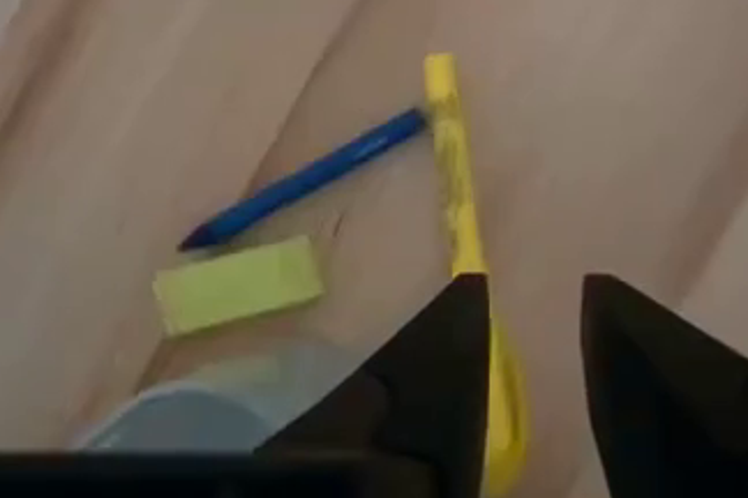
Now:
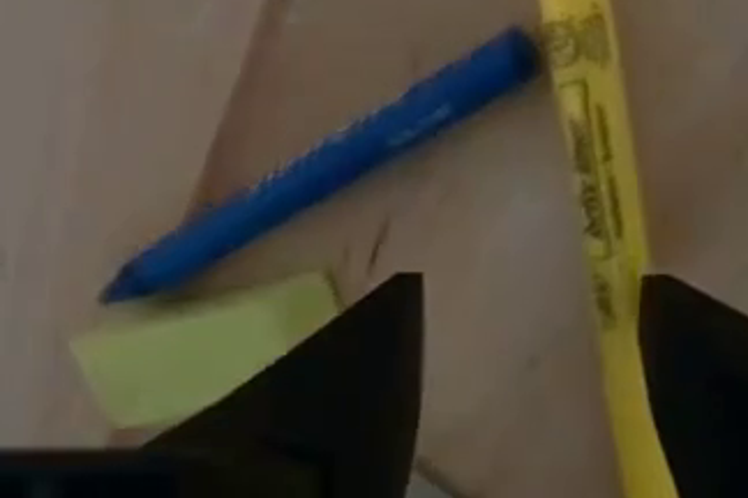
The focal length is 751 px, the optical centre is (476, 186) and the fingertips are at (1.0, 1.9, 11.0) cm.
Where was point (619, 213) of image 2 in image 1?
[462, 196]
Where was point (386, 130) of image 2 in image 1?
[353, 150]
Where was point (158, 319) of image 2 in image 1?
[211, 262]
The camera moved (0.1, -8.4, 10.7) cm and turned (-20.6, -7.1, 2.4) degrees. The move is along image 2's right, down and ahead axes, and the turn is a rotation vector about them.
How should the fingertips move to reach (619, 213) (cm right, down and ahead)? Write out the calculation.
In image 1: (462, 196)
Lens distortion: small
Corrected for the turn = (462, 196) rotated by (20.6, 7.1, -2.4) degrees = (553, -87)
Disparity in y = -87 - 213 = -300 px
Pixels from centre = -87 - 186 = -273 px
Depth = (focal length · move down - pixels from centre · move ahead) / disparity = (751 · (-8.4) - (-273) · 10.7) / (-300) = (-6308.4 - (-2921.1)) / (-300) = -3387.3 / (-300) = 11.3 cm
Right of the camera = (x - centre x) · depth / focal length = (619 - 476) · 11.3 / 751 = 2.2 cm
Down from the camera = (y - centre y) · depth / focal length = (213 - 186) · 11.3 / 751 = 0.4 cm
Offset = (right, down, depth) - fingertips = (2.2, 0.4, 11.3) - (1.0, 1.9, 11.0) = (1.2, -1.5, 0.3) cm
Between the fingers? maybe
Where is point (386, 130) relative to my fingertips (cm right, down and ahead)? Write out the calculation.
In image 1: (353, 150)
Lens distortion: small
Corrected for the turn = (353, 150) rotated by (20.6, 7.1, -2.4) degrees = (434, -132)
Disparity in y = -132 - 130 = -262 px
Pixels from centre = -132 - 186 = -318 px
Depth = (focal length · move down - pixels from centre · move ahead) / disparity = (751 · (-8.4) - (-318) · 10.7) / (-262) = (-6308.4 - (-3402.6)) / (-262) = -2905.8 / (-262) = 11.1 cm
Right of the camera = (x - centre x) · depth / focal length = (386 - 476) · 11.1 / 751 = -1.3 cm
Down from the camera = (y - centre y) · depth / focal length = (130 - 186) · 11.1 / 751 = -0.8 cm
Offset = (right, down, depth) - fingertips = (-1.3, -0.8, 11.1) - (1.0, 1.9, 11.0) = (-2.3, -2.7, 0.1) cm
Between the fingers? no
